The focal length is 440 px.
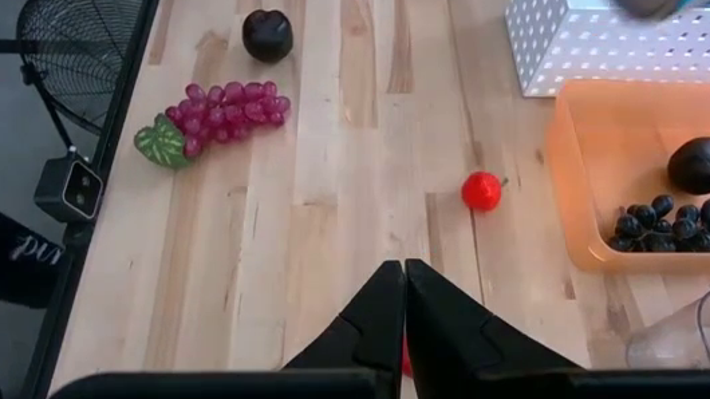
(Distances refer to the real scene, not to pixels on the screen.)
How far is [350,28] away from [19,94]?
156.7 centimetres

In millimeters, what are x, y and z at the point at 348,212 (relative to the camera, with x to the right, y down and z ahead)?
(-5, 13, 428)

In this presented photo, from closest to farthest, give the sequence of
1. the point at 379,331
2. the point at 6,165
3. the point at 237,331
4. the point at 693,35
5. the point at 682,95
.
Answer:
the point at 379,331
the point at 237,331
the point at 693,35
the point at 682,95
the point at 6,165

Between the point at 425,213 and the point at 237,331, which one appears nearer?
the point at 237,331

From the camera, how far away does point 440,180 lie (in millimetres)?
446

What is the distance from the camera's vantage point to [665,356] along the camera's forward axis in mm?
364

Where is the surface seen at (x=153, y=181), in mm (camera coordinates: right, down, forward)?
(-201, -18, 442)

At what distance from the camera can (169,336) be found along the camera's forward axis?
1.222ft

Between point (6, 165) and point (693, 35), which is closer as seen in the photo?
point (693, 35)

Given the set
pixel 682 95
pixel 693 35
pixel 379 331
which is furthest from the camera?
pixel 682 95

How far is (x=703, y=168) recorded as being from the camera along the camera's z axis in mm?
400

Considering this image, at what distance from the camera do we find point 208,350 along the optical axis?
0.37 m

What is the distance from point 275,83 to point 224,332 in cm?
25.5

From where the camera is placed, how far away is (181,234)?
0.42m

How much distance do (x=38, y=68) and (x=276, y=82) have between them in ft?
3.35

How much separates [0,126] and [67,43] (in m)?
0.64

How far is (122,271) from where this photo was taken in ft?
1.31

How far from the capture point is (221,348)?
1.206 ft

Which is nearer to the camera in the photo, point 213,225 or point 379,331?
point 379,331

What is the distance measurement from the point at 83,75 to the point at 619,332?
1.34m

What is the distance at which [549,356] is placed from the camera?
6.2cm

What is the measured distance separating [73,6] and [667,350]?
1.28 m

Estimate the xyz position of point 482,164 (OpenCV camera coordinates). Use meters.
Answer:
(0.135, -0.037, 0.455)
